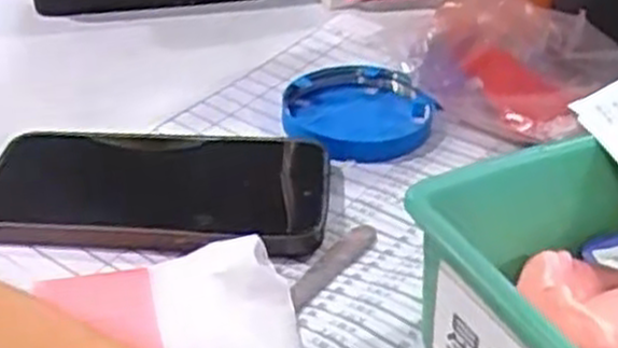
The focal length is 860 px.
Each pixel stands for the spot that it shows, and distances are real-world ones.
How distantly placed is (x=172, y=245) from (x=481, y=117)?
177 mm

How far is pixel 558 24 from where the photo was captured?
48.8 cm

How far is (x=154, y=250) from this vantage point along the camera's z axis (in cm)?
37.3

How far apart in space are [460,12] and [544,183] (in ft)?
0.642

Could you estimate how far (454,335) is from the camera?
294 mm

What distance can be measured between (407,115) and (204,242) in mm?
160

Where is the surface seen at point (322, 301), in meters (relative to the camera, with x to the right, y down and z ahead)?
(0.005, 0.051, 0.345)

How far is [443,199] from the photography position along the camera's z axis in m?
0.303

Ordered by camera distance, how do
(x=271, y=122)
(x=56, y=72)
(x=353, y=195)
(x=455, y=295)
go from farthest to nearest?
(x=56, y=72)
(x=271, y=122)
(x=353, y=195)
(x=455, y=295)

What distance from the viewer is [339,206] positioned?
40.7cm

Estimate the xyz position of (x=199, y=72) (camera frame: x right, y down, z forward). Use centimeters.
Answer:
(-6.7, -6.2, 52.6)

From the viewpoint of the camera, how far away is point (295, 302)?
0.341m

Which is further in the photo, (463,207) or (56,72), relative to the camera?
(56,72)

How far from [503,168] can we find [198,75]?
0.255 metres

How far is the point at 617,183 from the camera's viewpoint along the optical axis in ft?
1.107

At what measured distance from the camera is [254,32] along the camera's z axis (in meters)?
0.568

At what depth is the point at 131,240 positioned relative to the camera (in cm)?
37.5

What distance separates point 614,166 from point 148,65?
29.9 centimetres

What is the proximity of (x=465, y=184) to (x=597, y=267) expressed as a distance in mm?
69

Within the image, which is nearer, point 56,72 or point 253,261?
point 253,261

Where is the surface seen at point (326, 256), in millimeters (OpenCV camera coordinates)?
(7, 36, 371)

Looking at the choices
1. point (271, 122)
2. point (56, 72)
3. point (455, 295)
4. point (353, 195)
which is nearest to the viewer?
point (455, 295)

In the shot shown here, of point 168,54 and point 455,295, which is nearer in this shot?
point 455,295
